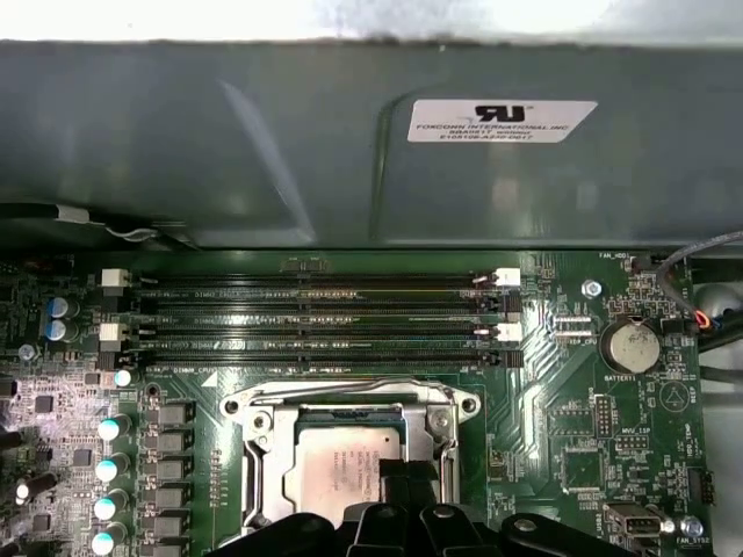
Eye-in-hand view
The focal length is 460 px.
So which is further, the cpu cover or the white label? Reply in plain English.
The cpu cover, by depth.

